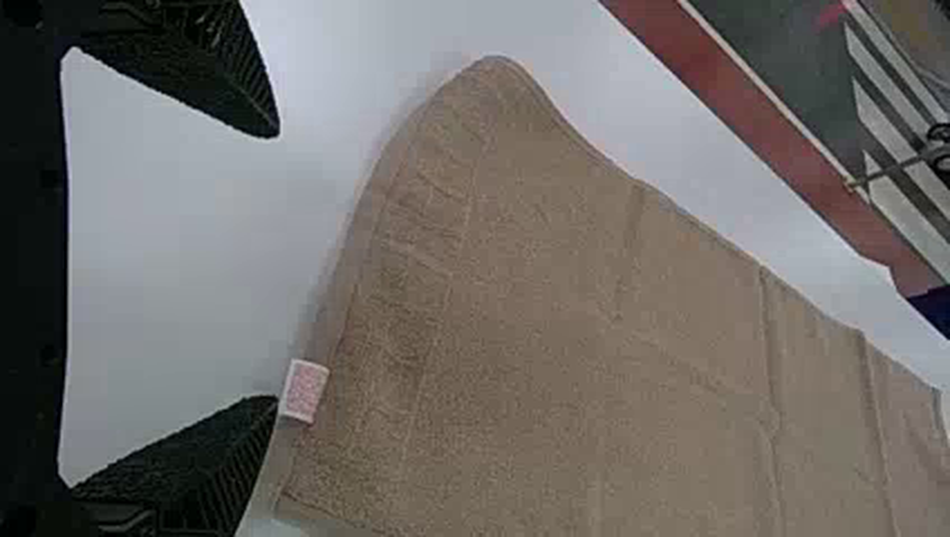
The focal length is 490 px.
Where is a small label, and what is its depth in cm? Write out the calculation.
Pixel: (303, 390)
Edges: (293, 416), (311, 363)
Apparent size = √((311 - 293)² + (416 - 363)²) = 56 px
True size ≈ 2.6 cm
Depth = focal length · true size / apparent size = 490 · 2.6 / 56 = 22.8 cm
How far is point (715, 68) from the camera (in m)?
2.646
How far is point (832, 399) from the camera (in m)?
0.508
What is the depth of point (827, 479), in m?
0.453
